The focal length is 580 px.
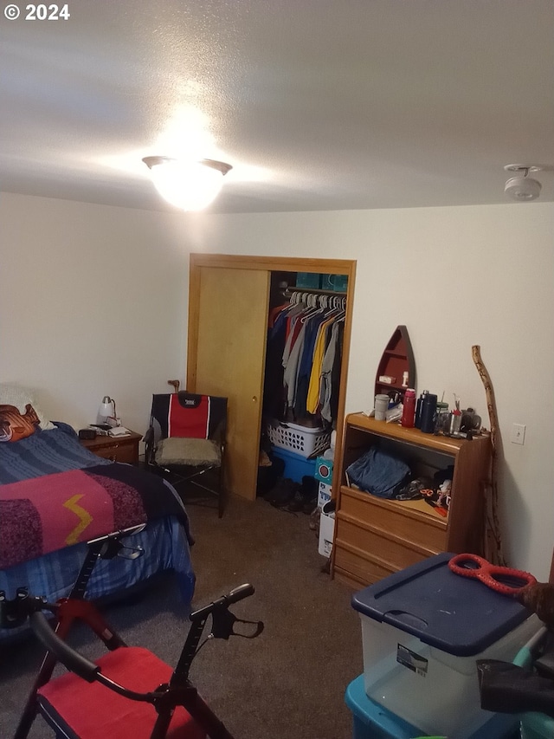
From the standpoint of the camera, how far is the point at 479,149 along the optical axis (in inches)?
70.6

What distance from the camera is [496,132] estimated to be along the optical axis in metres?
1.60

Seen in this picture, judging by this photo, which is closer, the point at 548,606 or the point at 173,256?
the point at 548,606

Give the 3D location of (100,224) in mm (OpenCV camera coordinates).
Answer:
(-1375, -1129, 4492)

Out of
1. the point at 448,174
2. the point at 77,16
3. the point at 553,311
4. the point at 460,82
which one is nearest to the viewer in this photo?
the point at 77,16

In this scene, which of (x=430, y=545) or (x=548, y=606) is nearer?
(x=548, y=606)

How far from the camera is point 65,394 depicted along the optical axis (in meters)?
4.50

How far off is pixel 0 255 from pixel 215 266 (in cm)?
162

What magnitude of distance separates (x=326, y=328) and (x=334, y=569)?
5.58 ft

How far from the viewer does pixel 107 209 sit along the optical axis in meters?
4.51

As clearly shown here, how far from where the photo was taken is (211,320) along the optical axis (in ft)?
16.1

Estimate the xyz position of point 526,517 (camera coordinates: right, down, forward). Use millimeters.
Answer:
(1335, 791, 3076)

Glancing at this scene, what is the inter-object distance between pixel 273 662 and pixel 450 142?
2357 millimetres

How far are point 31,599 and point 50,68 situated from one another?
54.2 inches

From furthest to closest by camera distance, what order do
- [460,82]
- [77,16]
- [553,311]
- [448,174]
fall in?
[553,311] > [448,174] > [460,82] > [77,16]

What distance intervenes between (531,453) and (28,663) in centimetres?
265

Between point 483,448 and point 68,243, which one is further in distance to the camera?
point 68,243

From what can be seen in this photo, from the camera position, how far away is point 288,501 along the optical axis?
179 inches

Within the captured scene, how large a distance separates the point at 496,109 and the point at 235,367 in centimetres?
349

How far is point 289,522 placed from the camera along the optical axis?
13.9 ft

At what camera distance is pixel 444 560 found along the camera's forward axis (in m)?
1.62

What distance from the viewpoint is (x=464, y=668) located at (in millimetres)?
1271

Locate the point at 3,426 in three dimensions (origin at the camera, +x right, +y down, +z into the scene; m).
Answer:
(-1.82, 0.38, 3.82)
